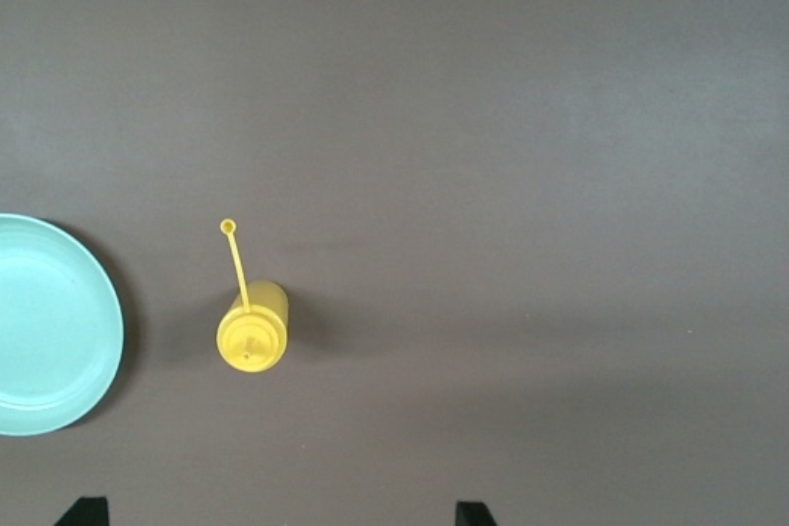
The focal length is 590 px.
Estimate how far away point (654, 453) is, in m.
0.57
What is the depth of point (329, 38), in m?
0.51
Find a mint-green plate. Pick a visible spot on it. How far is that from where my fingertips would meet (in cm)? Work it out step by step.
Where the fingertips would meet: pixel (287, 514), depth ≈ 16.4 cm
Mint-green plate: pixel (9, 319), depth ≈ 53.6 cm
Forward = object depth - fingertip depth = 53.6 - 16.4 = 37.2 cm
Right of the fingertips ≈ -27.9 cm
Down from the fingertips ≈ -4.2 cm
Straight-line distance = √(forward² + right² + down²) = √(37.2² + (-27.9)² + (-4.2)²) = 46.7 cm
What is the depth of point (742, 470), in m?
0.57
